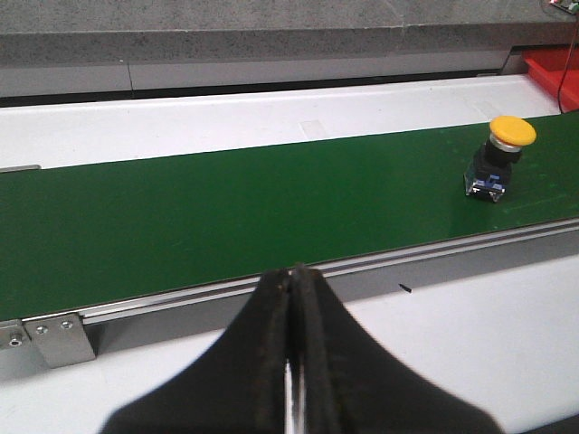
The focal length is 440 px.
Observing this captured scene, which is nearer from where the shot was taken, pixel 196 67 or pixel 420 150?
pixel 420 150

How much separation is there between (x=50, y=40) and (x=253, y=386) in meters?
0.56

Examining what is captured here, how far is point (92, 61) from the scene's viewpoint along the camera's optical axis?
543 mm

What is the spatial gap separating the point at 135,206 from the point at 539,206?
36.5 centimetres

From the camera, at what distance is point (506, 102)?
690mm

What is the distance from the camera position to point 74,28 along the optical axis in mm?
514

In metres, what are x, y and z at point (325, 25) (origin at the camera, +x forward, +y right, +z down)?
(0.591, 0.046, -0.227)

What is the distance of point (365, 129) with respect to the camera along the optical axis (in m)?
0.60

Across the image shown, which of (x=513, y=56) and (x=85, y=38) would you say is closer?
(x=85, y=38)

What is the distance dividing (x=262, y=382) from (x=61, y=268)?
1.007 ft

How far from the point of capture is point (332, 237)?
373 mm

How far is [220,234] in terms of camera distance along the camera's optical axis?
0.36m

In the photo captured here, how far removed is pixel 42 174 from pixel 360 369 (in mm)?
392

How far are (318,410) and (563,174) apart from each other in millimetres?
475

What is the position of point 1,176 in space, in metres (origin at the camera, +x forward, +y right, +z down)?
(0.381, -0.246, -0.017)

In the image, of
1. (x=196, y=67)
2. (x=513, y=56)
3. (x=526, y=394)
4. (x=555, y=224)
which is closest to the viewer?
(x=526, y=394)

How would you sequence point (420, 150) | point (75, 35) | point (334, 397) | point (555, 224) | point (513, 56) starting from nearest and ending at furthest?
point (334, 397)
point (555, 224)
point (420, 150)
point (75, 35)
point (513, 56)

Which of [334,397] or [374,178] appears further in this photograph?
[374,178]

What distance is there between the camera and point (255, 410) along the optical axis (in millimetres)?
60

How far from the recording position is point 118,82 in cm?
57.9

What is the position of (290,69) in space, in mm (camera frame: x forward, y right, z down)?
(630, 1, -181)

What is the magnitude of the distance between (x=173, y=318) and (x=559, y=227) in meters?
0.36

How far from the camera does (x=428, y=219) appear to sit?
398mm
